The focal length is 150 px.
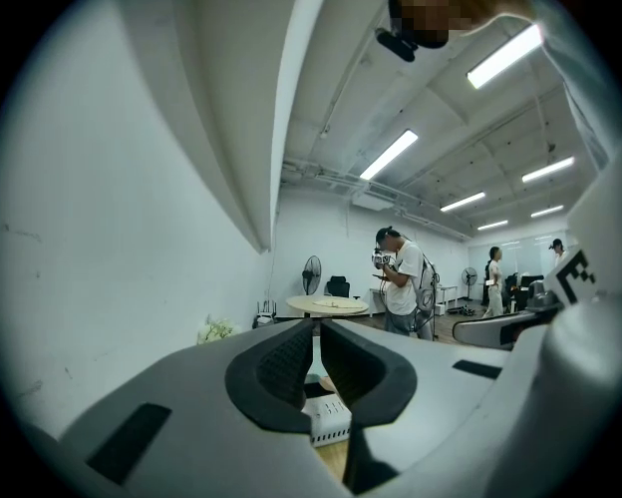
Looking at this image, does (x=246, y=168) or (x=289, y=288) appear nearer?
(x=246, y=168)

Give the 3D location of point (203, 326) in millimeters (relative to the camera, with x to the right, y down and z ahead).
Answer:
(-347, 251, 398)

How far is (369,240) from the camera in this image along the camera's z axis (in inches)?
142.60

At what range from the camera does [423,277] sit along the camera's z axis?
1.070 metres

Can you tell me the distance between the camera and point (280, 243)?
309.6 centimetres

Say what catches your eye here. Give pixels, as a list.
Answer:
- stove (327,419)

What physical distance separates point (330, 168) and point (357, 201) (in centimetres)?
118.5

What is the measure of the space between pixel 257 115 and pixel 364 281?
3620 millimetres

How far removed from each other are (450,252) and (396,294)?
556.4cm

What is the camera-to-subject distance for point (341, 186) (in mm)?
3524

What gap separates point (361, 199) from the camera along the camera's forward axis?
323.5cm

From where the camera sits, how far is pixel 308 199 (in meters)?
3.389

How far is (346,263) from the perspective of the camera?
133.57 inches

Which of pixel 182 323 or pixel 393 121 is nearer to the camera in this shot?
pixel 182 323

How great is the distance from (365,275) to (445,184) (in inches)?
129.32

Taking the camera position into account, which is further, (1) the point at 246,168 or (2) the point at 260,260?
(2) the point at 260,260

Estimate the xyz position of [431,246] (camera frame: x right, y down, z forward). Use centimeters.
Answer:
(393.7, -9.6, 415.8)

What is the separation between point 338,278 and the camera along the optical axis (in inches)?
125.64
